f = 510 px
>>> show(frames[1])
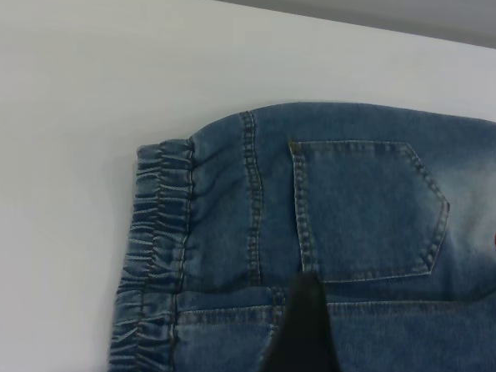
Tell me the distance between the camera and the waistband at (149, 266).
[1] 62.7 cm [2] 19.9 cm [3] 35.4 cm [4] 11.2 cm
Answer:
[3]
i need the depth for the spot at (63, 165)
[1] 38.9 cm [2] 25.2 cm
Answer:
[1]
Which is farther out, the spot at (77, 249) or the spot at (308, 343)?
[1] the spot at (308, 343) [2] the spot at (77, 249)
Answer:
[2]
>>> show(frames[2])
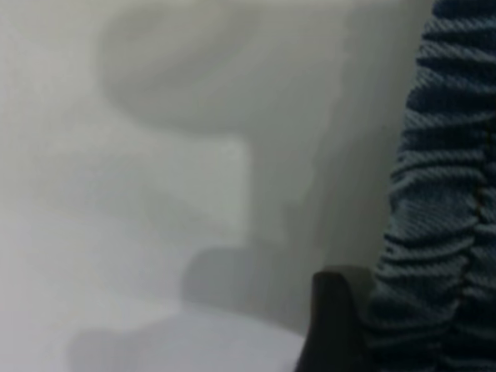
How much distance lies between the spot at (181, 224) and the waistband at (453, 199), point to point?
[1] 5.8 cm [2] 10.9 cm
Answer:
[1]
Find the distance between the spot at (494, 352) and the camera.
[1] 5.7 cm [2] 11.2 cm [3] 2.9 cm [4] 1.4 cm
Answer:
[2]
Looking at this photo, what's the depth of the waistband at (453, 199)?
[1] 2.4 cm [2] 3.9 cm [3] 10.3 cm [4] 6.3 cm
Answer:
[3]
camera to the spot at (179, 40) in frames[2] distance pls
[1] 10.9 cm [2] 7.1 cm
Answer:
[1]
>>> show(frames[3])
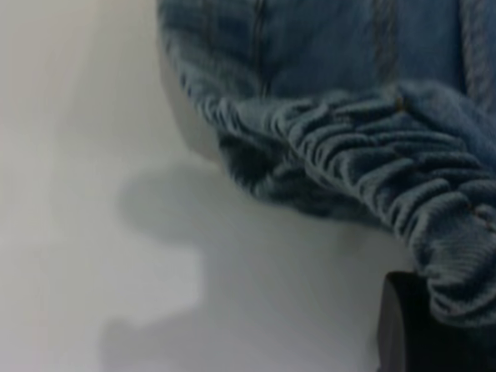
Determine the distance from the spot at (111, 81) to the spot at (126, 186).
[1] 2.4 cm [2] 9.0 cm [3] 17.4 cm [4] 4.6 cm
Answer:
[4]
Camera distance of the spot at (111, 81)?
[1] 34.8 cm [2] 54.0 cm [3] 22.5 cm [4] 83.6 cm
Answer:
[3]
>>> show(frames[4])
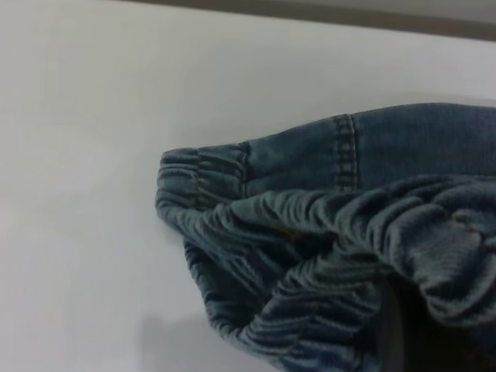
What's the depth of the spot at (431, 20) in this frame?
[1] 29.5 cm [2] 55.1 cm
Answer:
[1]
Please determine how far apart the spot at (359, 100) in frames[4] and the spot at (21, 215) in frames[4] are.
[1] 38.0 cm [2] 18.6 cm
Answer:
[2]
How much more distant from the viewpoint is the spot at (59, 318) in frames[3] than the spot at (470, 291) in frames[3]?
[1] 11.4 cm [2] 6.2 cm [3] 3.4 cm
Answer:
[1]
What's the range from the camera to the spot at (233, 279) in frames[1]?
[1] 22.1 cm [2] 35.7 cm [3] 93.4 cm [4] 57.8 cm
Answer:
[2]
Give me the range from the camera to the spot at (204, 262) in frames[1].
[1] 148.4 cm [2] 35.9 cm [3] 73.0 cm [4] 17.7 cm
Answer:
[2]
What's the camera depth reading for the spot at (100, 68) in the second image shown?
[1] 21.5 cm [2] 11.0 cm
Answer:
[2]
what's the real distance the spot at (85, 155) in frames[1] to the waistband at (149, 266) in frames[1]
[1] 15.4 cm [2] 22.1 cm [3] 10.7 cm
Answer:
[3]
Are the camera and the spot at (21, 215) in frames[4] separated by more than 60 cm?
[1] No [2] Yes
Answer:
[1]
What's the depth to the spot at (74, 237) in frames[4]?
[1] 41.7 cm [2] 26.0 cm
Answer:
[2]
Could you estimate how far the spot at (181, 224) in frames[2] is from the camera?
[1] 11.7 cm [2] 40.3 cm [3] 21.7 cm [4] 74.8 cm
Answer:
[1]
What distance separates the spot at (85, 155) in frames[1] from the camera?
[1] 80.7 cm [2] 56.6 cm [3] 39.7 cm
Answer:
[3]
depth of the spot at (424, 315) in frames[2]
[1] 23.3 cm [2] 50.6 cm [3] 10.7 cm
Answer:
[3]
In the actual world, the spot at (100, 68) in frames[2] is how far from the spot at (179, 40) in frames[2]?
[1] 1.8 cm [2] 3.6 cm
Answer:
[1]
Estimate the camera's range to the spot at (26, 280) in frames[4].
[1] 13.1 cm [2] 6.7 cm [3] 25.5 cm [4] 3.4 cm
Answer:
[3]
